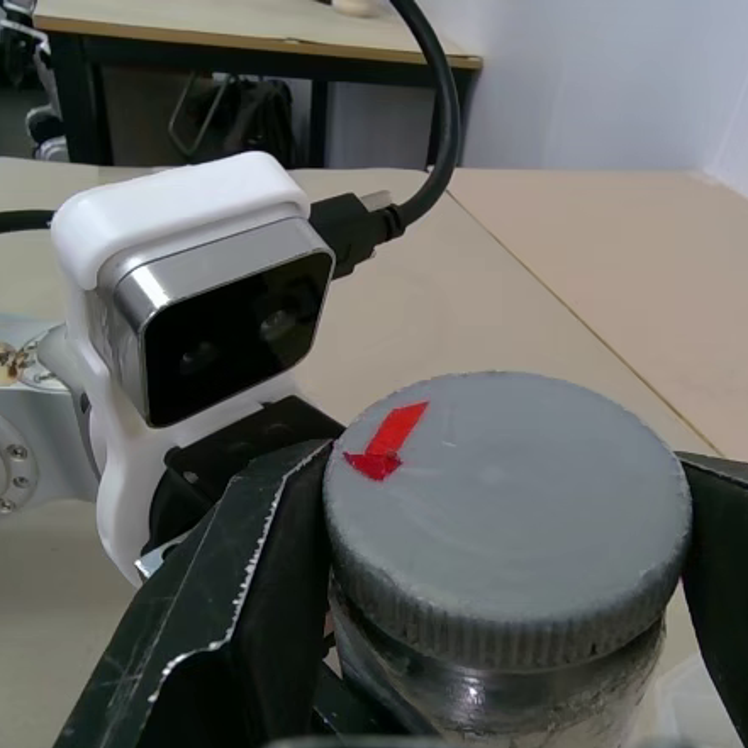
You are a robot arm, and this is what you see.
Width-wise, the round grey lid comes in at 0.044 metres.
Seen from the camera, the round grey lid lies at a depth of 0.081 metres.
